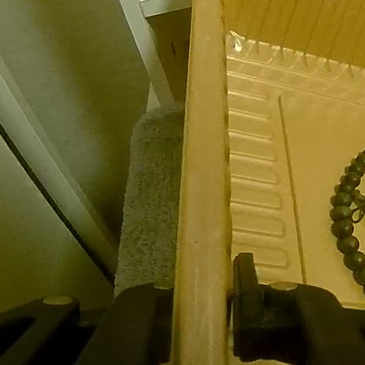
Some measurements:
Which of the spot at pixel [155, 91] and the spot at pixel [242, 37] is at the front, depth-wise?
The spot at pixel [242, 37].
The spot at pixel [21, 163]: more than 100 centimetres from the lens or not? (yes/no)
No.
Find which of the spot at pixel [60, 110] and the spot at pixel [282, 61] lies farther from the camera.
The spot at pixel [60, 110].
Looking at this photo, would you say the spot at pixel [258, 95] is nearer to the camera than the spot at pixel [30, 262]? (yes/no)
Yes.
